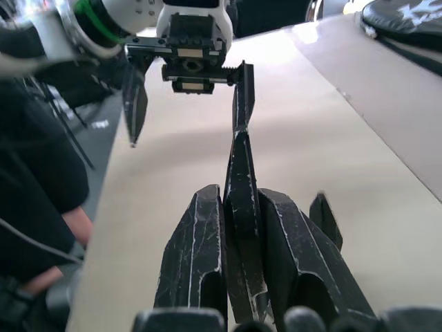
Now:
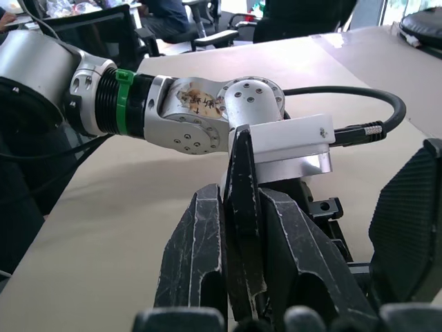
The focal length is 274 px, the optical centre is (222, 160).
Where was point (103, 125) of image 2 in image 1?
moved
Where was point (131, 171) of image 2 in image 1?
[148, 179]
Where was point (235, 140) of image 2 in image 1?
on the gripper
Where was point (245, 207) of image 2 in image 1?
on the gripper
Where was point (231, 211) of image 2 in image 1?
on the gripper
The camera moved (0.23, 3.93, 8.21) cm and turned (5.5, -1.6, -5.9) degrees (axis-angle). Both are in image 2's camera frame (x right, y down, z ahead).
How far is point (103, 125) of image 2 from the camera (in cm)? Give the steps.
Match in image 1: it moved, so can't triangulate
Depth ≈ 23.0 cm
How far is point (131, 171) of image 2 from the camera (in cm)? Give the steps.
Match in image 1: (148, 179)
Lens distortion: small
Corrected for the turn = (148, 179) rotated by (-5.5, 1.6, 5.9) degrees = (153, 198)
Parallax in y = 198 - 171 = 27 px
Pixels from centre = 198 - 160 = 38 px
Depth = (focal length * move down - pixels from centre * move ahead) / parallax = (274 * 3.93 - 38 * 8.21) / 27 = (1076.82 - 311.98) / 27 = 764.84 / 27 = 28.3 cm
